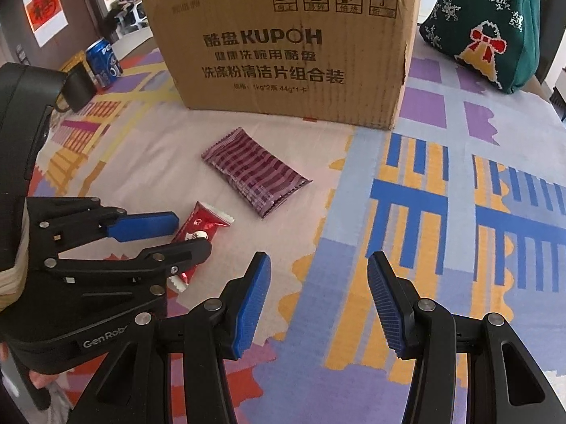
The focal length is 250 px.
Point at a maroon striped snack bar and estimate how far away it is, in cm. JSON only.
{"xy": [265, 181], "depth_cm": 18.1}
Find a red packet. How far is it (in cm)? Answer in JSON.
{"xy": [202, 223], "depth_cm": 15.3}
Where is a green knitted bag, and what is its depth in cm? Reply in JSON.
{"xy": [483, 20], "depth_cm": 19.5}
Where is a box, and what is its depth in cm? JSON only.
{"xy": [305, 33], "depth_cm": 14.6}
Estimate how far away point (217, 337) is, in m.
0.064
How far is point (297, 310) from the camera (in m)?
0.138
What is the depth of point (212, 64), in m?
0.185
